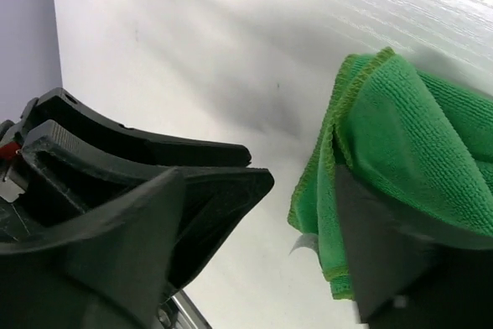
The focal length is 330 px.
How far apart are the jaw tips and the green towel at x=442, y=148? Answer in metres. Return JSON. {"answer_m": 0.076}
